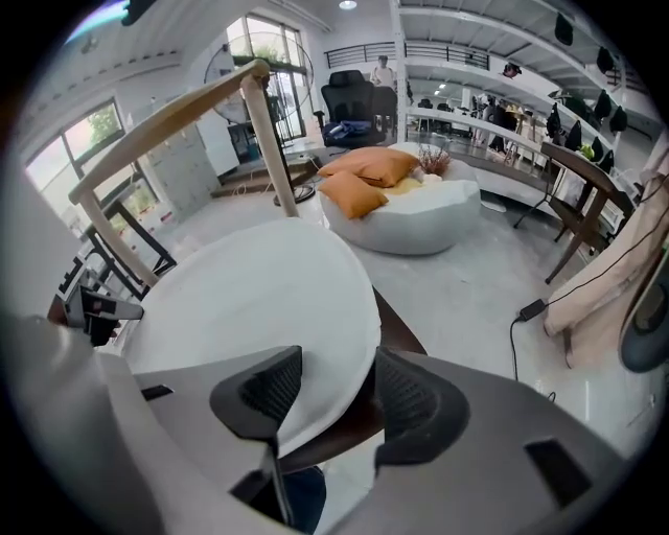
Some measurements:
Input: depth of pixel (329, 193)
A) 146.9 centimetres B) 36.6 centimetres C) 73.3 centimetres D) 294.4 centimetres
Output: C
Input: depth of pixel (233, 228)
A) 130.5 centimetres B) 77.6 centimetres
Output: A
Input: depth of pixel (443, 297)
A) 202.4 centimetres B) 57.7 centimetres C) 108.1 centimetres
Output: B
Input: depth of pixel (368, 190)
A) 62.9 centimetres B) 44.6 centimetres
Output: A
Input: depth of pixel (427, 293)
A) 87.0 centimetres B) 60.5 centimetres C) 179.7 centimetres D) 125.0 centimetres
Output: B
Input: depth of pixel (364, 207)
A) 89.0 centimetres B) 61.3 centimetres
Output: B
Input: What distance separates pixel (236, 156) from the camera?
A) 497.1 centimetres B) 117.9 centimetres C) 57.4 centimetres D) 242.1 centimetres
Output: D
